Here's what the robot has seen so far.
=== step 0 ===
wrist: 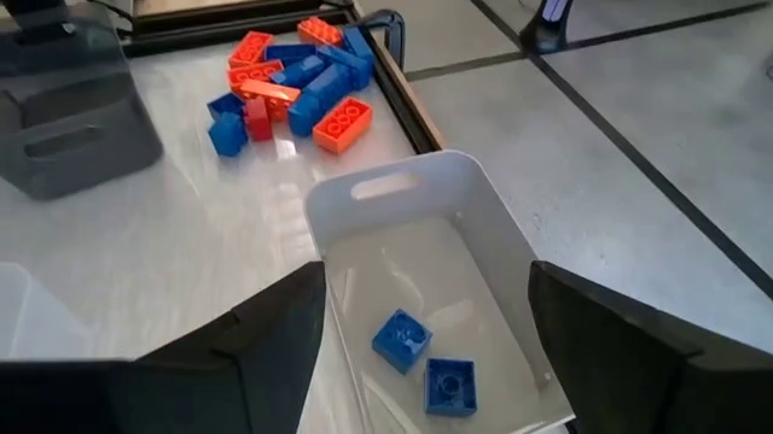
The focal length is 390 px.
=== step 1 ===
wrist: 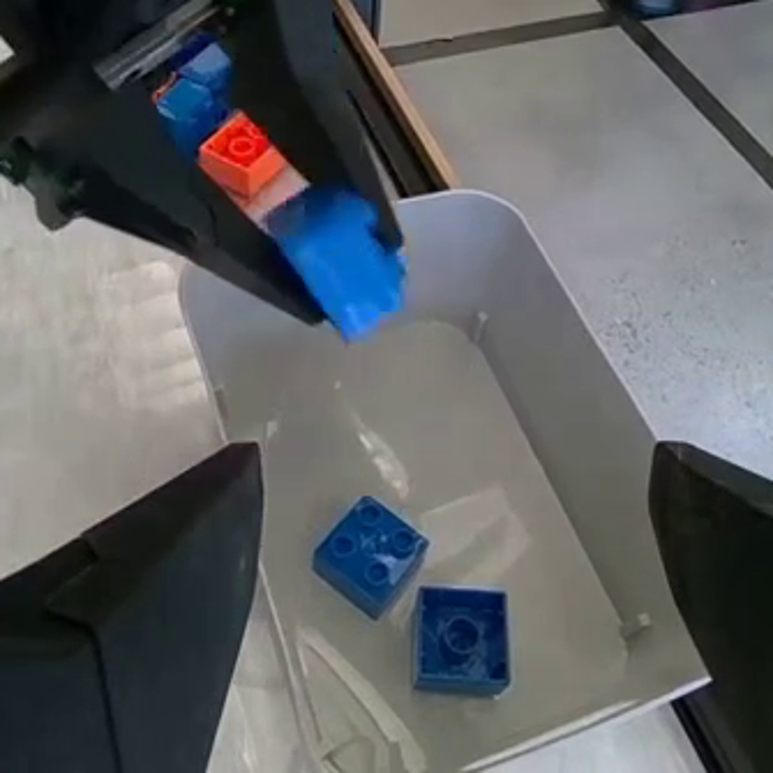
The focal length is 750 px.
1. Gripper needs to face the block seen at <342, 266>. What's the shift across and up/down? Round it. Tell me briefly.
Slide 0.02 meters left and 0.01 meters up.
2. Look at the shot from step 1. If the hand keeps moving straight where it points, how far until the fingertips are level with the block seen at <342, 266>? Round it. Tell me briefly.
It's 0.09 meters.
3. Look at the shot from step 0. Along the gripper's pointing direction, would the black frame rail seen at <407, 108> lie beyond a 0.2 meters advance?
Yes
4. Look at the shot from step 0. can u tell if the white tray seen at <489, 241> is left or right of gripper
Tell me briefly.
Right.
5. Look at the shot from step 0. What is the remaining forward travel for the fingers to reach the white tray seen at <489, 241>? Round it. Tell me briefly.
Around 0.18 meters forward.
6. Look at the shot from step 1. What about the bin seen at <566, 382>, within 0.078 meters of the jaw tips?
No
